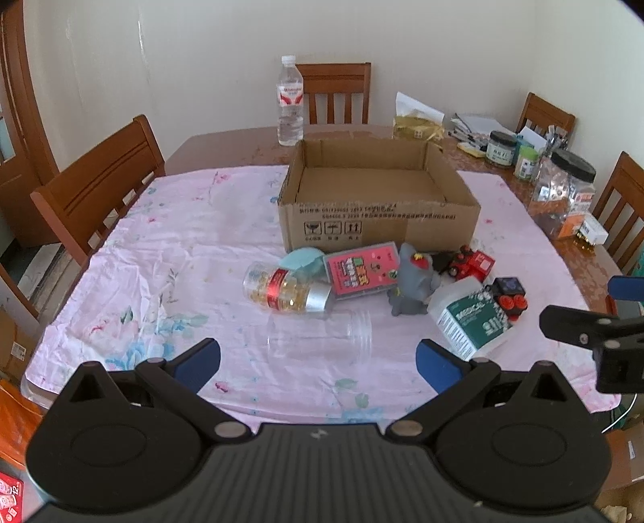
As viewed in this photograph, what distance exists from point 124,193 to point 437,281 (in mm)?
676

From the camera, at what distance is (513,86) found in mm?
1138

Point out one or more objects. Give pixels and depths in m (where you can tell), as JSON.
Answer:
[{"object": "clear jar", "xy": [320, 334]}, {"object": "water bottle", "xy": [290, 107]}, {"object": "silver cap", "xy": [318, 297], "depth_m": 0.287}, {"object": "white MEDICAL box", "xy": [469, 318], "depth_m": 0.257}, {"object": "red toy truck", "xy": [471, 264], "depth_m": 0.328}, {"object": "dark toy block", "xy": [509, 298], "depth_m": 0.286}]

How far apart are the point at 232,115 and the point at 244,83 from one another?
18.5 centimetres

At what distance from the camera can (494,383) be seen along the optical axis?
7.9cm

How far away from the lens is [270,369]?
27.3 centimetres

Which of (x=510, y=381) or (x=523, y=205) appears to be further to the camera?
(x=523, y=205)

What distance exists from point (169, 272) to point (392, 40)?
138.5cm

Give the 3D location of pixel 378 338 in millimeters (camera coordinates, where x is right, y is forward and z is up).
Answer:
(60, 295, -69)

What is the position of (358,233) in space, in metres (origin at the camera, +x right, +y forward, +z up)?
(0.048, 0.358, 0.045)

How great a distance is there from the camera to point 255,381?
26.2cm

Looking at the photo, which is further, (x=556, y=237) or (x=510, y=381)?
(x=556, y=237)

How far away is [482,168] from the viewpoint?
59.2 centimetres

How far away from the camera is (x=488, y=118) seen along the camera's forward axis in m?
1.26

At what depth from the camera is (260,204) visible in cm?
47.4

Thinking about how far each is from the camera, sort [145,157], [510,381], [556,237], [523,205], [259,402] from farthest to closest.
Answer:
1. [145,157]
2. [523,205]
3. [556,237]
4. [259,402]
5. [510,381]

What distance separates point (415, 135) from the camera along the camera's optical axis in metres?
0.65

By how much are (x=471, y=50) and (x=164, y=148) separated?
5.587 ft
